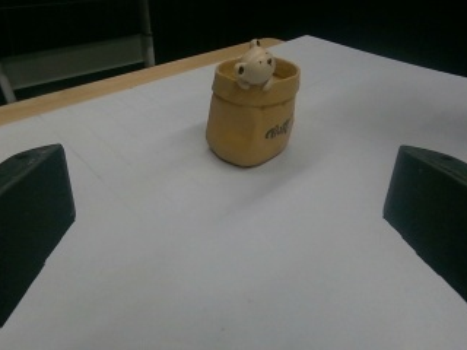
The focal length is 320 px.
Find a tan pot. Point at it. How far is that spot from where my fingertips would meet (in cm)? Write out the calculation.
Where the fingertips would meet: pixel (227, 161), depth ≈ 10.8 cm
Tan pot: pixel (254, 115), depth ≈ 25.8 cm
Forward = object depth - fingertip depth = 25.8 - 10.8 = 15.0 cm
Right of the fingertips ≈ 2.9 cm
Down from the fingertips ≈ -4.4 cm
Distance = √(forward² + right² + down²) = √(15.0² + 2.9² + (-4.4)²) = 15.9 cm
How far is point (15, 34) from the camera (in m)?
1.41
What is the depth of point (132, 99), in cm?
39.9
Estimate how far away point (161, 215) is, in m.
0.24
